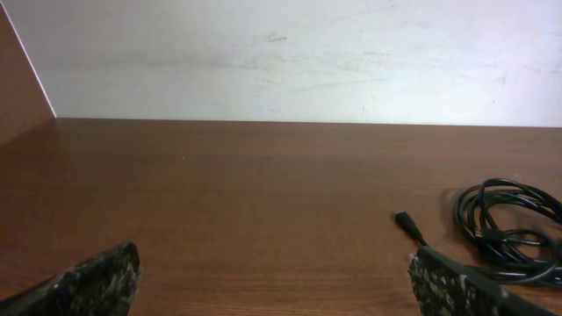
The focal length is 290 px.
Operator: I want to know how far point (87, 168) is from the camera. Give it in centimeters. Number only.
Robot: 46.4
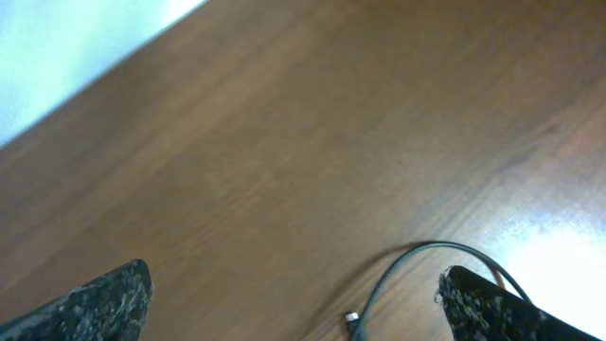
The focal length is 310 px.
Operator: I want to know how far point (55, 196) is from the camera. Give it in centimeters. Number only.
Robot: 34.7
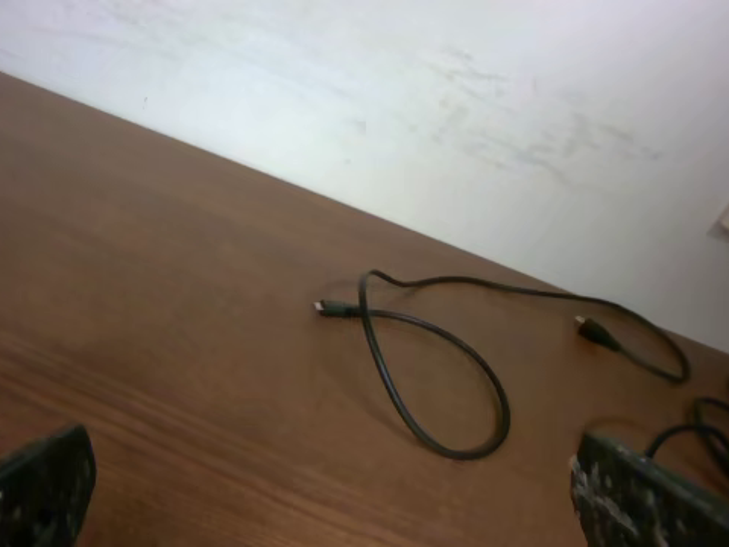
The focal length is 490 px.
Operator: I want to know how far point (685, 222) is from the camera. Give it in centimeters. Number only.
Robot: 58.0
